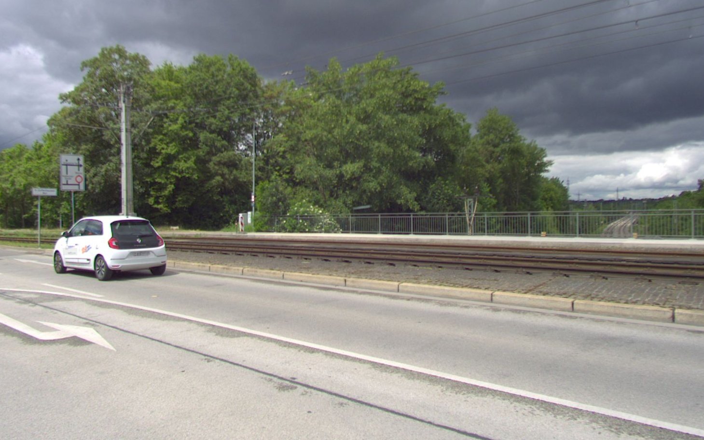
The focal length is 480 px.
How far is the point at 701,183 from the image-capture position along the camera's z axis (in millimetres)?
67188

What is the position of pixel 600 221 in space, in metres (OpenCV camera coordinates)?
(11.07, 0.03, 22.67)

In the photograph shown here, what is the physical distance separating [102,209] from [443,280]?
4678 centimetres

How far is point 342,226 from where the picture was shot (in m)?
36.1

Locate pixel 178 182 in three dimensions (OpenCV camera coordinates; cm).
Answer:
(-1760, -367, 4755)

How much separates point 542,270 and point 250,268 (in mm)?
6928

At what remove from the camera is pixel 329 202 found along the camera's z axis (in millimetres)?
39610

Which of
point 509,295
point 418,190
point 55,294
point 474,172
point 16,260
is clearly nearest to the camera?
point 509,295

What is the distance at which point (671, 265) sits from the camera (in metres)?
11.5

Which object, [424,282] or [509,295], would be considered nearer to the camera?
[509,295]

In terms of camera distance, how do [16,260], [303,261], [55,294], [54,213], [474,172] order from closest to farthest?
[55,294], [303,261], [16,260], [474,172], [54,213]

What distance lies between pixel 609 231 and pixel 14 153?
7550cm

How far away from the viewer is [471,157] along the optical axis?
178 feet

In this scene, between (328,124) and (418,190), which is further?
(418,190)

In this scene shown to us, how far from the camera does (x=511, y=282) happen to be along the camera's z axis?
9.41 metres

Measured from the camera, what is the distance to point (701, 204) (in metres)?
67.0

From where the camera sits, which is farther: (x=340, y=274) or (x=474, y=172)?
(x=474, y=172)

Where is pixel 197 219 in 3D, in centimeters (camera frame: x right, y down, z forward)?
(-1534, -7, 4651)

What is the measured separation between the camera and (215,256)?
51.9ft

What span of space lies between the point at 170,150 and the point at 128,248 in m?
33.3

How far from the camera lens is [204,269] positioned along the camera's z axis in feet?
42.5

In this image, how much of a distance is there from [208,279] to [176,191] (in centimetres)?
3888

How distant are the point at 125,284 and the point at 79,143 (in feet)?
139
